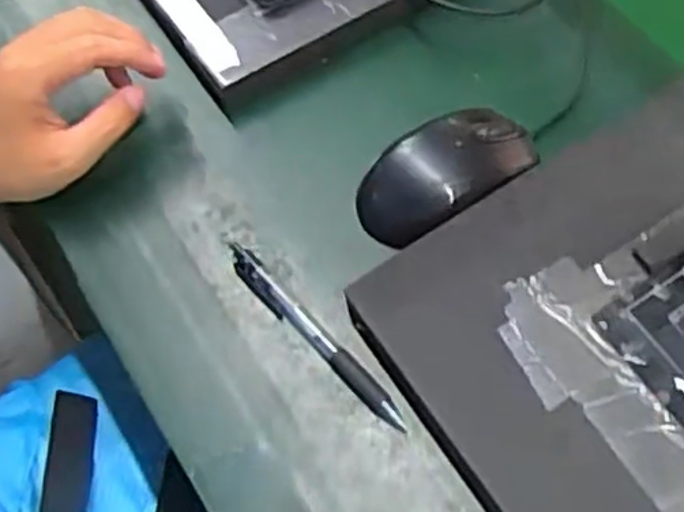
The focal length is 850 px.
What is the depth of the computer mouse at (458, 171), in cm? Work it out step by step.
Edge pixels: (362, 227), (521, 125)
Physical span parallel to the image plane: about 11.4 cm
Span in the image = sqrt((521 - 362)^2 + (227 - 125)^2) = 189 px
Distance from the camera = focal length * physical span / span in the image = 850 * 11.4 / 189 = 51.3 cm
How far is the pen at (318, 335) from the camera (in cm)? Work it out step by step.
Edge pixels: (228, 245), (407, 431)
Physical span parallel to the image plane: about 14.0 cm
Span in the image = sqrt((407 - 228)^2 + (431 - 245)^2) = 258 px
Distance from the camera = focal length * physical span / span in the image = 850 * 14.0 / 258 = 46.1 cm
